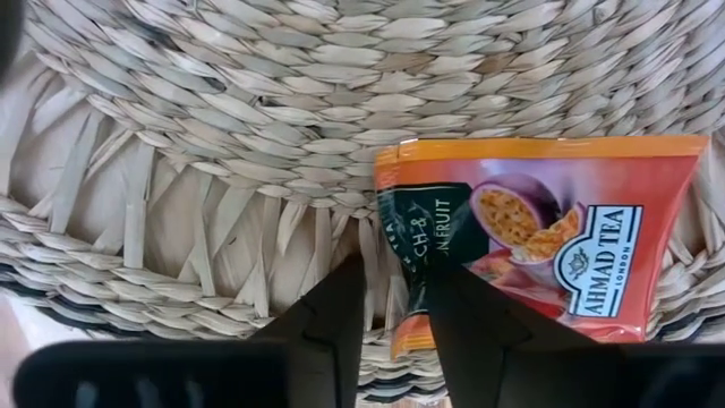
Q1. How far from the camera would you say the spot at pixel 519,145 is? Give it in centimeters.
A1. Approx. 9.3 centimeters.

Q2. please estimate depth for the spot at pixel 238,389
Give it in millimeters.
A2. Approx. 36 millimeters.

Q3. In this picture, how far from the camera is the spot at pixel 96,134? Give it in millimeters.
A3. Approx. 95 millimeters.

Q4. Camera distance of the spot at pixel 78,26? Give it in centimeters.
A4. Approx. 8.7 centimeters.

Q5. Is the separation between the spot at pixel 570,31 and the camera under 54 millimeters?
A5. No.

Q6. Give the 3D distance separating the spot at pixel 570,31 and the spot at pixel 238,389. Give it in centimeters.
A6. Approx. 10.4 centimeters.

